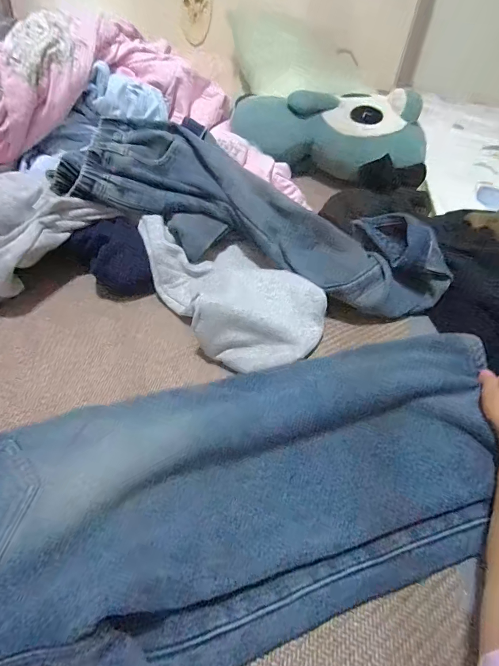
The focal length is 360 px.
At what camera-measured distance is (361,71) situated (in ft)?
5.254

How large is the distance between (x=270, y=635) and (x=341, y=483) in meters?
0.134

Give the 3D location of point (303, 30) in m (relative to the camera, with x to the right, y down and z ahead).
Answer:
(0.250, -1.414, 1.600)

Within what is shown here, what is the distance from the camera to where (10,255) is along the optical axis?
459 mm

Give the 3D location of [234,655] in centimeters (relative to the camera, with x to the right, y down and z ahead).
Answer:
(-1.1, 23.9, 28.2)

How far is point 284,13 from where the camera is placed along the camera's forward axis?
1588mm

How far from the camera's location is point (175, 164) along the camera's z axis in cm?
57.1

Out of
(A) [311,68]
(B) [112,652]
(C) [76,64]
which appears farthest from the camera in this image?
(A) [311,68]

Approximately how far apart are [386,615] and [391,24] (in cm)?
201.7

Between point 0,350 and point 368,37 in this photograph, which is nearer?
point 0,350

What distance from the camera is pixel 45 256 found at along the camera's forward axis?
52.8 cm

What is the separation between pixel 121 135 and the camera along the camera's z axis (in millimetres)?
546

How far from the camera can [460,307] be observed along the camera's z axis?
0.547m

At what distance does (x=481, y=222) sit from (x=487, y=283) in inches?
6.68

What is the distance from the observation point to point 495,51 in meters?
1.762

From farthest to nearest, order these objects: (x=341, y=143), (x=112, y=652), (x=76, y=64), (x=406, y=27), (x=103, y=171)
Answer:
(x=406, y=27) > (x=341, y=143) > (x=76, y=64) > (x=103, y=171) > (x=112, y=652)

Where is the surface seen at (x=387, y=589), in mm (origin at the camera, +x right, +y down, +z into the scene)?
(117, 215, 317)

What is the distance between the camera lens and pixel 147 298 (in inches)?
21.75

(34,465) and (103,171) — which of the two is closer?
(34,465)

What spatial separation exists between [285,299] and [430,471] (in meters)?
0.263

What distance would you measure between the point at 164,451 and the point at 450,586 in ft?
0.908

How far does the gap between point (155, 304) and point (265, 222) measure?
0.722 ft

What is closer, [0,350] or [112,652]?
[112,652]
